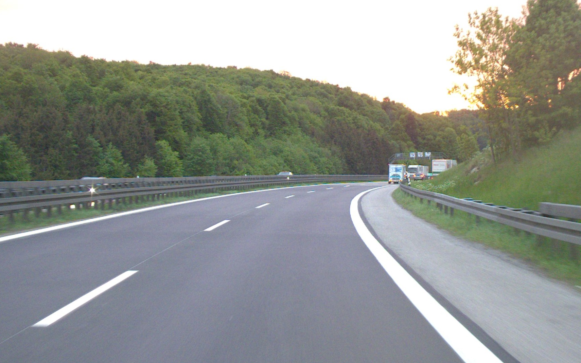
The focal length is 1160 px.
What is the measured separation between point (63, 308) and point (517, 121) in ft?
151

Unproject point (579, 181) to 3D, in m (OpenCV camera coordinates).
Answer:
(9.16, -0.01, 36.84)

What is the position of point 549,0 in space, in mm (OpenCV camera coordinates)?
(13132, -9110, 58913)

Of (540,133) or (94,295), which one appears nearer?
(94,295)

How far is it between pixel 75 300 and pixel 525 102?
42.6 metres

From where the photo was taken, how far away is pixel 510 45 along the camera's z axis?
55044 millimetres

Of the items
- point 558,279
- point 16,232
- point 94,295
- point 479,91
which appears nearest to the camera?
point 94,295

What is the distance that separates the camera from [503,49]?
54.9 m

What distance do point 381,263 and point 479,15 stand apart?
38.9 metres

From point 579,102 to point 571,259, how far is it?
133ft

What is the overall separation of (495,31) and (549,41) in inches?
138

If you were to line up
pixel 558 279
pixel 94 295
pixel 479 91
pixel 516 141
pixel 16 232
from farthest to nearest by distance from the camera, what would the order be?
pixel 516 141 > pixel 479 91 > pixel 16 232 > pixel 558 279 > pixel 94 295

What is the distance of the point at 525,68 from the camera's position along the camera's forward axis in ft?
192

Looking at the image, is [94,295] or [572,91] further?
[572,91]

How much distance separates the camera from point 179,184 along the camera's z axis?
58.0 m

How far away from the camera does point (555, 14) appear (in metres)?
58.6

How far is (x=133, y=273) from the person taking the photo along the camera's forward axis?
17.0 metres

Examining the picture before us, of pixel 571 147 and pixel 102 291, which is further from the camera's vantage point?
pixel 571 147

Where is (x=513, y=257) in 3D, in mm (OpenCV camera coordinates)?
(4035, 1378, 21075)

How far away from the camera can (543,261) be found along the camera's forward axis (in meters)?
19.4

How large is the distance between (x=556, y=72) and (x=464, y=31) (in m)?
5.31

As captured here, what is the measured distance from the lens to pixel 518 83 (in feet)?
180

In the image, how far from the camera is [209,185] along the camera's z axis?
64.9 metres
